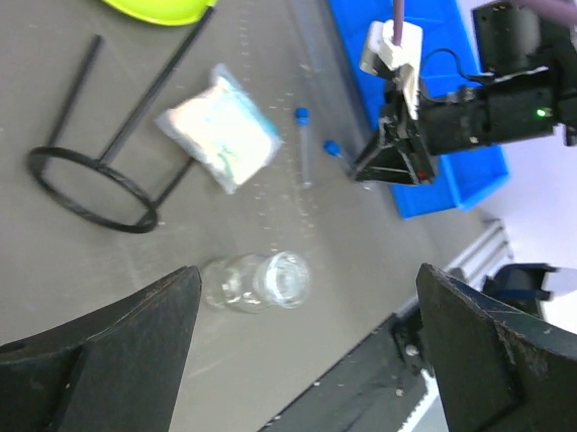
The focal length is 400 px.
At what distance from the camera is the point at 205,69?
0.368m

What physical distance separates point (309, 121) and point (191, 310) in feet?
1.120

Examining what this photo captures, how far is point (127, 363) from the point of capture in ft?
0.306

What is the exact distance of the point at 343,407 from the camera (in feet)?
1.283

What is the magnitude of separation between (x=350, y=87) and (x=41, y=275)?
40.2 centimetres

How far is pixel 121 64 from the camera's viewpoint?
1.038 ft

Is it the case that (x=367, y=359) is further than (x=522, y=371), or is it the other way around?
(x=367, y=359)

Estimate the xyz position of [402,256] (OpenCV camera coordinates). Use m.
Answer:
(0.150, 0.054, 0.512)

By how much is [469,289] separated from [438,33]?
1.959ft

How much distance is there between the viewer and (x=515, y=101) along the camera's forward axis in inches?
12.77

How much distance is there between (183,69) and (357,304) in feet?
0.976

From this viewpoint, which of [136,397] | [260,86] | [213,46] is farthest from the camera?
[260,86]

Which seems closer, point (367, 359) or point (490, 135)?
point (490, 135)

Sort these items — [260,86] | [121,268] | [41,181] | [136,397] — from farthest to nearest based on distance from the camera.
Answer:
[260,86], [121,268], [41,181], [136,397]

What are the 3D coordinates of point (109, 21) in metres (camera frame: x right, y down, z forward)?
(-0.141, -0.153, 0.317)

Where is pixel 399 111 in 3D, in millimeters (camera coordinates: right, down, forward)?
(100, -94, 353)

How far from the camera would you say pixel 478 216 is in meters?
0.685

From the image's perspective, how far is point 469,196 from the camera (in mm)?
509

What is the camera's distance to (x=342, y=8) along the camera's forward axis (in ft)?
1.641

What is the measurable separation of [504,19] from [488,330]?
1.001 ft

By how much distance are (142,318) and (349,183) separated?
0.390 m

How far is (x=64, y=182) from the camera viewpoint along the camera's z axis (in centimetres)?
27.4

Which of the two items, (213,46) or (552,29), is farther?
(213,46)
